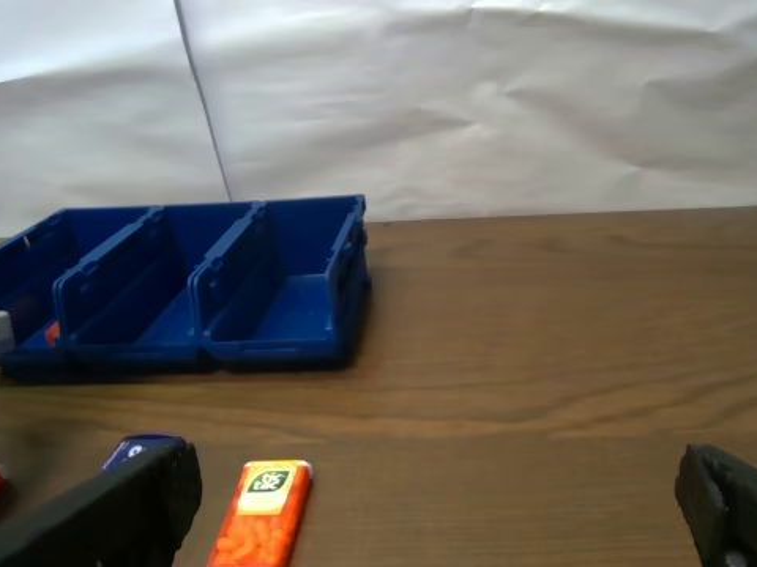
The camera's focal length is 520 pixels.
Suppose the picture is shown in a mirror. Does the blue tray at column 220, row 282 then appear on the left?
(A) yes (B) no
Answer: B
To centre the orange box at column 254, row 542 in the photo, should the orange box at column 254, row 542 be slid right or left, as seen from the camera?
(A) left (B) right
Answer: B
